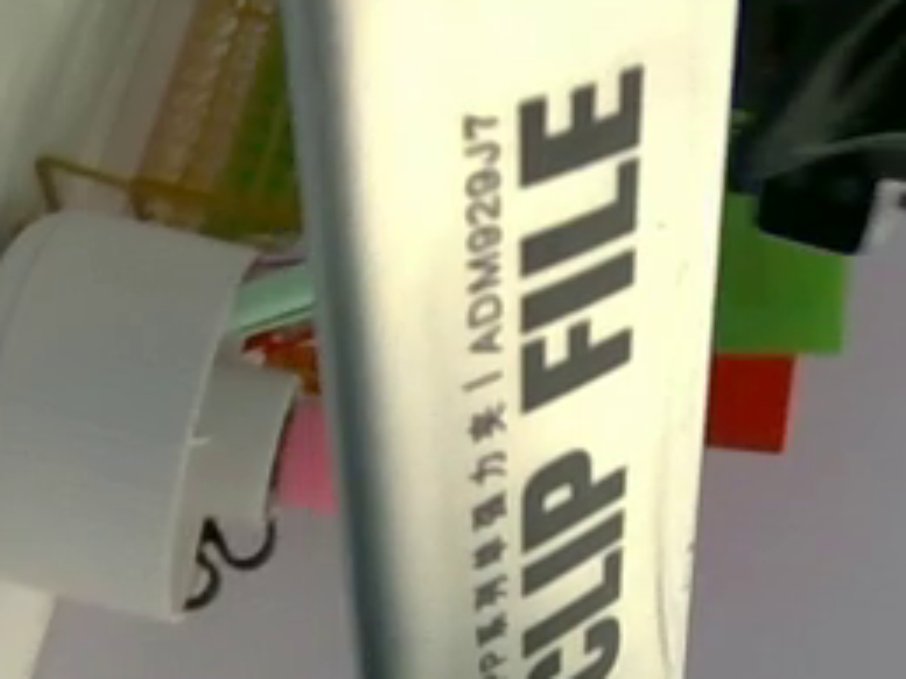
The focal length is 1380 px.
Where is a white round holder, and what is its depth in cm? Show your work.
Pixel: (103, 435)
Edge pixels: (77, 600), (160, 224)
Apparent size = sqrt((160 - 77)^2 + (600 - 224)^2) = 385 px
Real size ≈ 14.2 cm
Depth = focal length * real size / apparent size = 1380 * 14.2 / 385 = 50.9 cm
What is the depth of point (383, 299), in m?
0.06
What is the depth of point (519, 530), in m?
0.07
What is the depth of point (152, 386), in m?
0.47
